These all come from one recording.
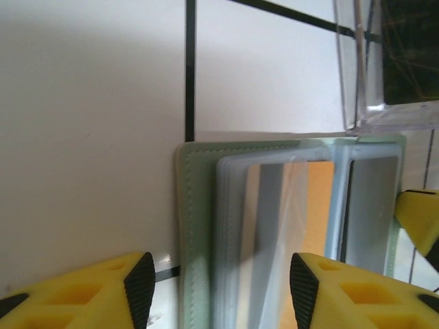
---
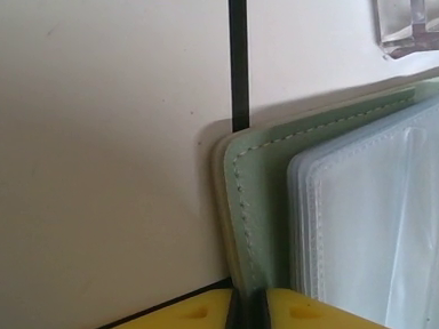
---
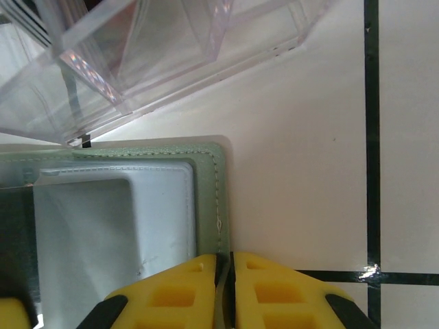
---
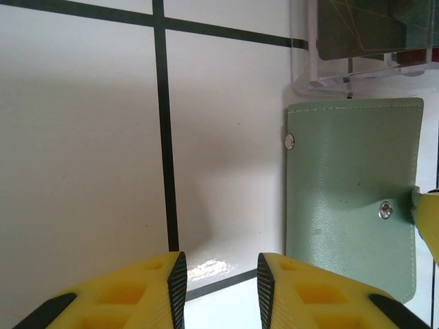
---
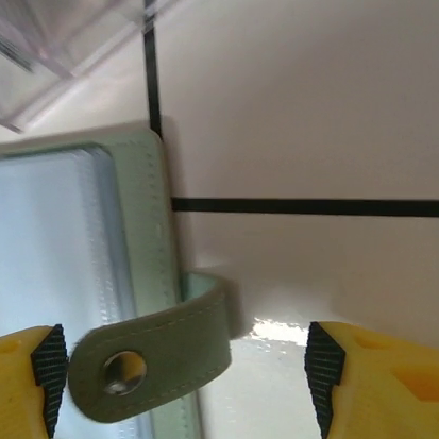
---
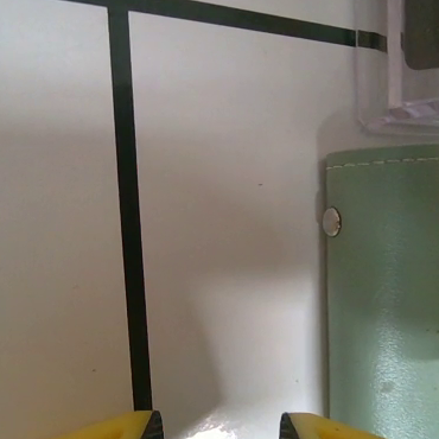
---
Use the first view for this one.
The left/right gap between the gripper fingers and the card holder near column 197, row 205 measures 1 cm to the left.
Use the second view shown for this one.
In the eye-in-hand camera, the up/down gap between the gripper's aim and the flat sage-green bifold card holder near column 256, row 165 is 3 cm up.
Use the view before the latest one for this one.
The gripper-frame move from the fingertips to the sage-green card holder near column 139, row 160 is 1 cm to the left, 3 cm up and 4 cm forward.
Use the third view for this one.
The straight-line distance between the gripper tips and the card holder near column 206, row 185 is 3 cm.
